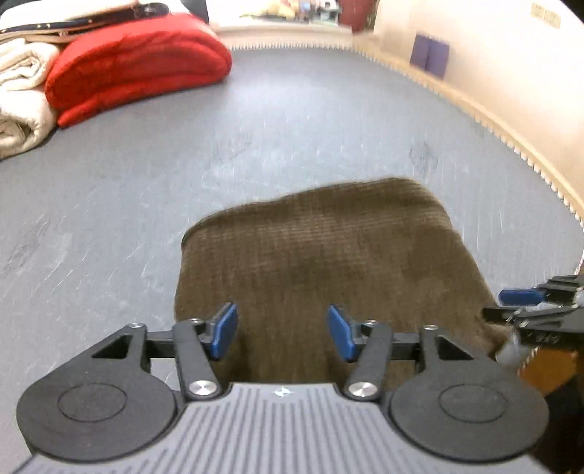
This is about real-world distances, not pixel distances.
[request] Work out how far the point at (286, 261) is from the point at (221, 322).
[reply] 0.129 metres
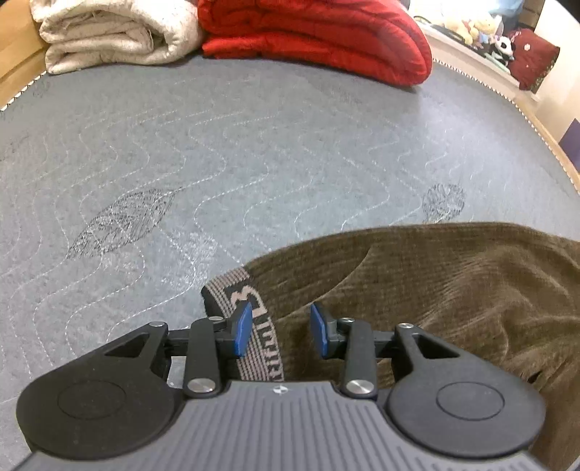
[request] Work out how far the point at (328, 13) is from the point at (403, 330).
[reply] 0.616 metres
